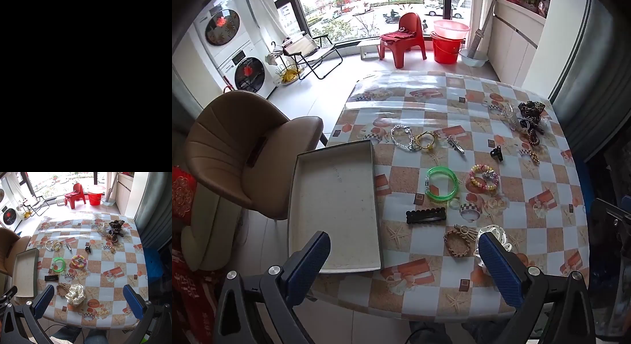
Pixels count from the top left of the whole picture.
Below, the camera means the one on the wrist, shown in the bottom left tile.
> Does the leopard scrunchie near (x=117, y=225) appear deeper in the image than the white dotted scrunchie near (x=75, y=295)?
Yes.
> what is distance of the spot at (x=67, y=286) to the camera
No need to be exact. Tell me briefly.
About 0.36m from the camera.
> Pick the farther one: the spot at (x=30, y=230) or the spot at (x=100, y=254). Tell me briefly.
It's the spot at (x=30, y=230).
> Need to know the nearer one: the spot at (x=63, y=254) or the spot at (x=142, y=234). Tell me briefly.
The spot at (x=63, y=254) is the nearer one.
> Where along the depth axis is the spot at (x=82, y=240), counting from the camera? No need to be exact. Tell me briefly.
0.47m or so.
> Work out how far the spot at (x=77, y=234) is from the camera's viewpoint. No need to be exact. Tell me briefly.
Looks like 0.49m.
